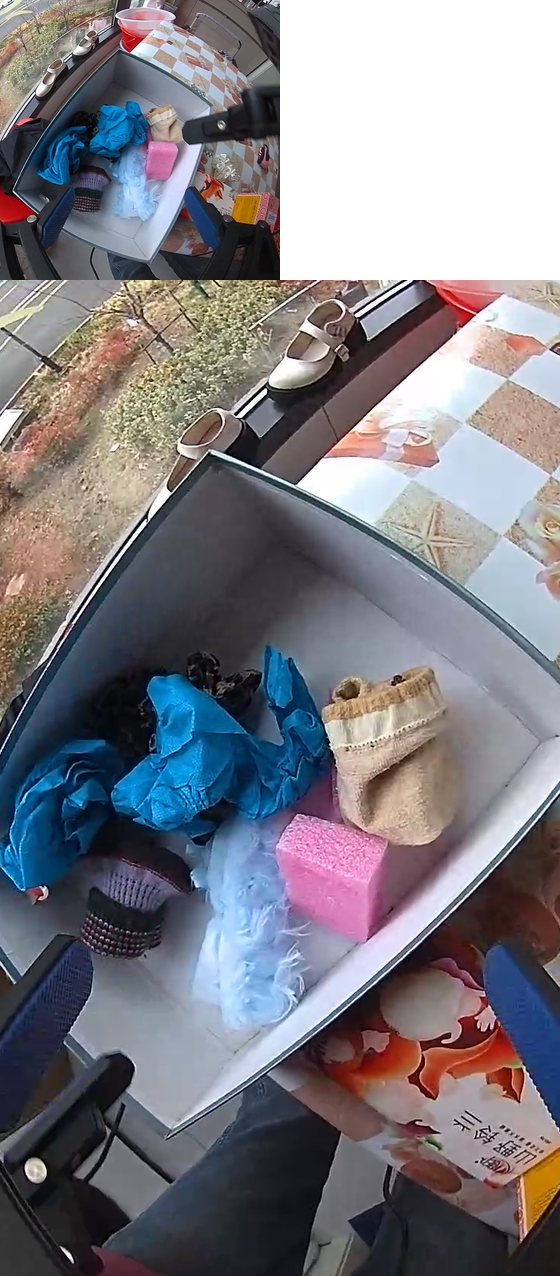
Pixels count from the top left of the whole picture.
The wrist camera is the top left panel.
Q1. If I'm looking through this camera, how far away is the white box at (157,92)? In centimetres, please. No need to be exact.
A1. Close to 28cm.

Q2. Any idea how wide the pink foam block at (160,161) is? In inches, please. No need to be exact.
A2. Probably around 2in.

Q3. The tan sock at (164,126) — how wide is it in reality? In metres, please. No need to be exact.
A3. It measures about 0.05m.

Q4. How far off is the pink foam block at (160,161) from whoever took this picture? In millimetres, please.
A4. It's 233mm away.

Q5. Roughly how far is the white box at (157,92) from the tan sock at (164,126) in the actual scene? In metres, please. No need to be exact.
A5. Best guess: 0.09m.

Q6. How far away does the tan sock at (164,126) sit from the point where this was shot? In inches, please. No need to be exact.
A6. The tan sock at (164,126) sits about 9in away.

